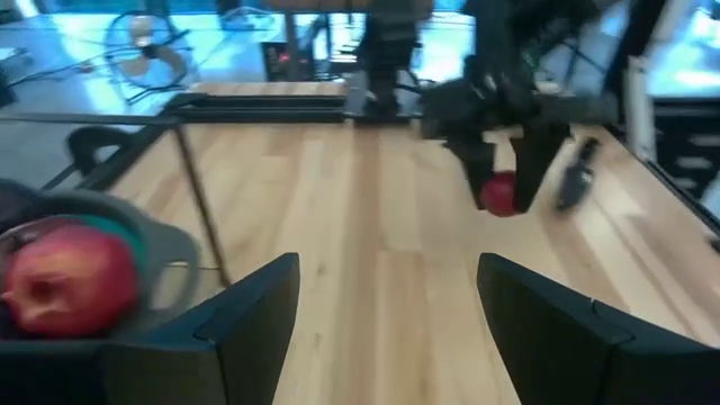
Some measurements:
Q: If the wrist turned the camera away from the large red fruit at (x=69, y=277), would it be turning right or left?
A: right
Q: If the large red fruit at (x=69, y=277) and the held fruit at (x=500, y=194) swapped places, which one would move rightward in the picture, the large red fruit at (x=69, y=277) or the held fruit at (x=500, y=194)?
A: the large red fruit
Q: If the camera fired its flash, would the large red fruit at (x=69, y=277) catch more of that light than the held fruit at (x=500, y=194)?
A: yes
Q: If a level laser beam moves upward across the image from its bottom, which of the held fruit at (x=500, y=194) or the large red fruit at (x=69, y=277) does it cross first?
A: the large red fruit
Q: If a flash went off at the camera, which object would its light reach last, the large red fruit at (x=69, y=277) or the held fruit at (x=500, y=194)?
A: the held fruit
